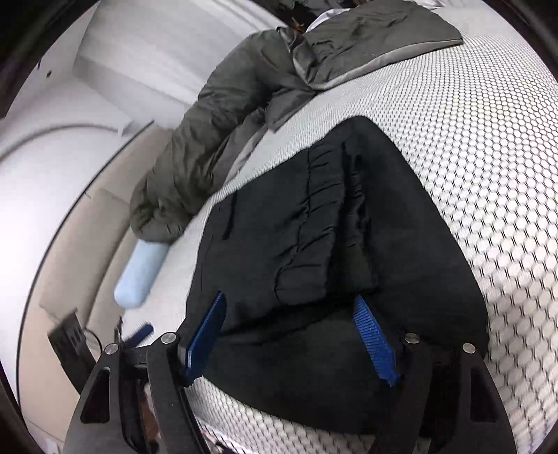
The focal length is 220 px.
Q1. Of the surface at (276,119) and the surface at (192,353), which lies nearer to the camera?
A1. surface at (192,353)

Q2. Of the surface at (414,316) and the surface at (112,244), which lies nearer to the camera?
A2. surface at (414,316)

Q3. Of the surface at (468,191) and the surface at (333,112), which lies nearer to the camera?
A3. surface at (468,191)

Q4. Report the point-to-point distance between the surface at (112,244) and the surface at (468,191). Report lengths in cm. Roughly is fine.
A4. 161

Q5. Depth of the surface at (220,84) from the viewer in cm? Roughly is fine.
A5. 62

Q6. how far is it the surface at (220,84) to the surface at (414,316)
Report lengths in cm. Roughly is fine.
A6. 87

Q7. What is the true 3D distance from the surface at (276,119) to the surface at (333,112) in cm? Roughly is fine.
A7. 27

